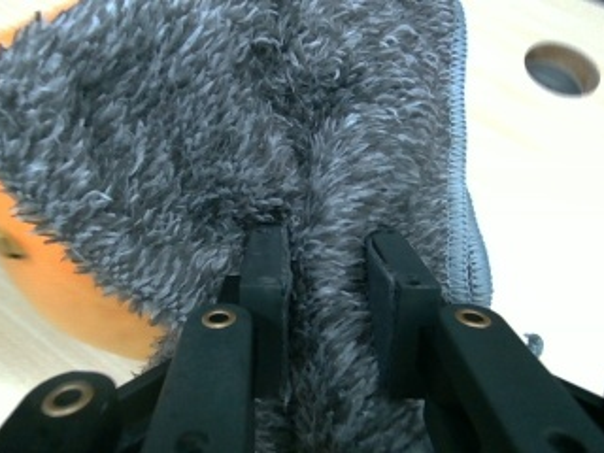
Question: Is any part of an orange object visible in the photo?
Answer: Yes, it is.

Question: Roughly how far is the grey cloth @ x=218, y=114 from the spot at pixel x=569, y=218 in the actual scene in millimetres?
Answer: 220 mm

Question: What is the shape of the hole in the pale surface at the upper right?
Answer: The hole is round.

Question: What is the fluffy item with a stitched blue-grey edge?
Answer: It appears to be a grey plush cloth.

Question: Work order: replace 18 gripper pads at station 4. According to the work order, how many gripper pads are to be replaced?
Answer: 18 gripper pads

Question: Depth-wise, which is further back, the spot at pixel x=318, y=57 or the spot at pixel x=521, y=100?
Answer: the spot at pixel x=521, y=100

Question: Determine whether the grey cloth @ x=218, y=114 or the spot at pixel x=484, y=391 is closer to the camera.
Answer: the spot at pixel x=484, y=391

